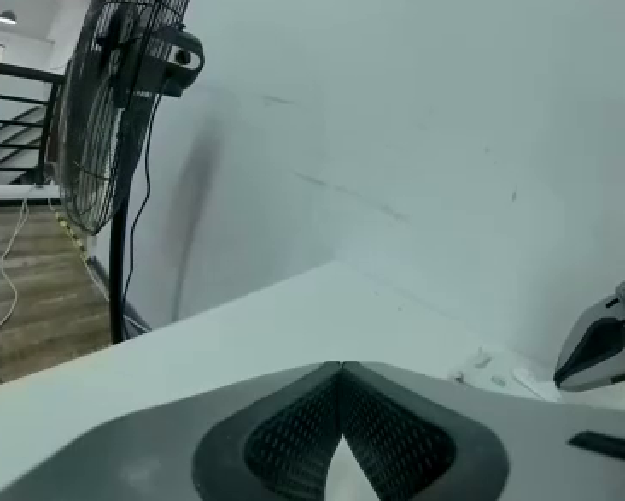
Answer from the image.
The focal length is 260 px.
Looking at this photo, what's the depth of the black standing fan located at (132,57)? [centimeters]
35.1
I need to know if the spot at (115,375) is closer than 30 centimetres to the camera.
Yes
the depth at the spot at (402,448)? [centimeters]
6.5
